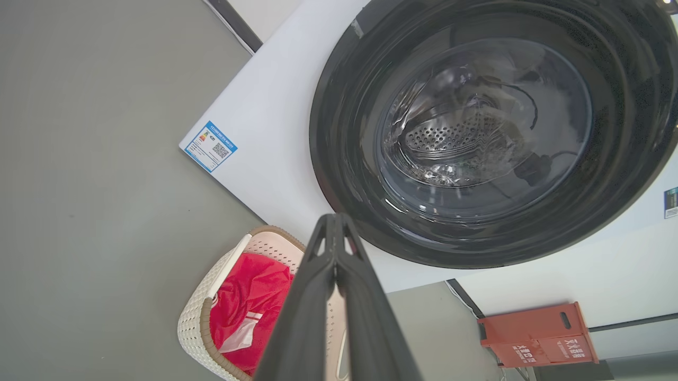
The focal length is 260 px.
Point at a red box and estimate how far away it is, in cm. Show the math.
Pixel: (540, 334)
Edge pixels: (488, 347), (588, 332)
Size in the image = √((588 − 488)² + (347 − 332)²) = 101 px
Real size ≈ 43.1 cm
Depth = focal length × real size ÷ size in the image = 260 × 43.1 ÷ 101 = 111.0 cm
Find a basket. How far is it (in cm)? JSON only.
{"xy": [198, 322], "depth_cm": 30.5}
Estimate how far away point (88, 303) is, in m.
0.34
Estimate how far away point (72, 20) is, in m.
0.47
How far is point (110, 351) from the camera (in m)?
0.33
